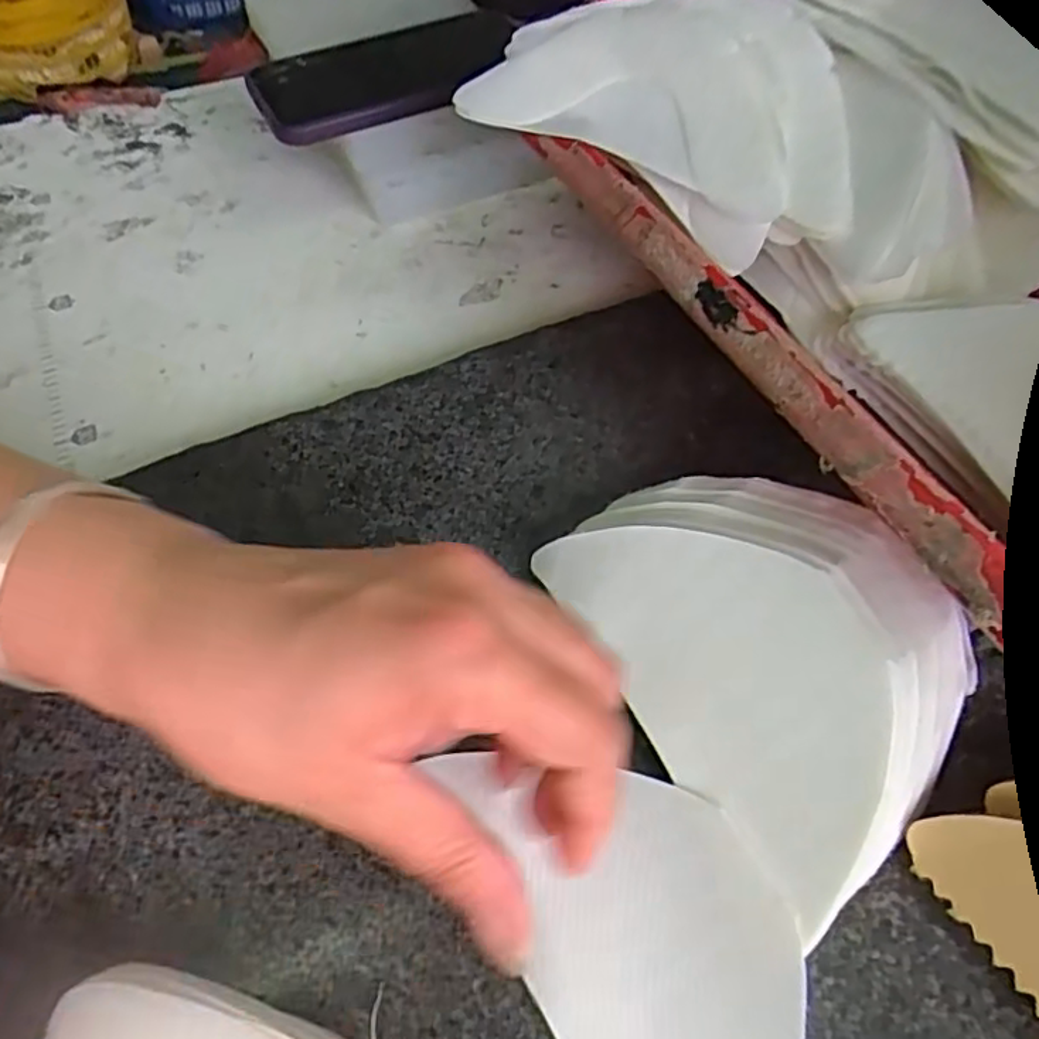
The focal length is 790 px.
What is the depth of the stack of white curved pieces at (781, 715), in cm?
26.6
